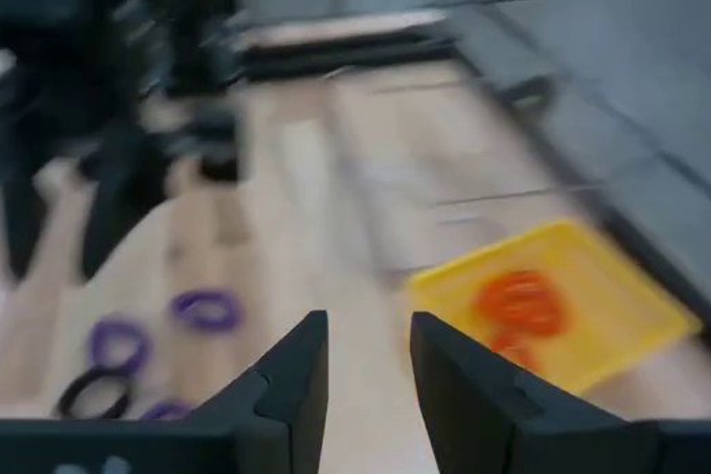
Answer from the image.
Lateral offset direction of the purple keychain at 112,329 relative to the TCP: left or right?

Left, judging by the image.

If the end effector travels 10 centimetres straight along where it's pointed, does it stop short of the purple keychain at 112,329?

Yes

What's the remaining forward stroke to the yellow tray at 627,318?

It's 0.191 metres.

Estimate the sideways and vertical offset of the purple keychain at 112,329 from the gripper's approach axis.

Move 0.181 metres left and 0.127 metres down.

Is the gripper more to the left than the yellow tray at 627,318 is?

Yes

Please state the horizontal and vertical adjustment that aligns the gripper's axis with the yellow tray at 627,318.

Move 0.208 metres right and 0.104 metres down.

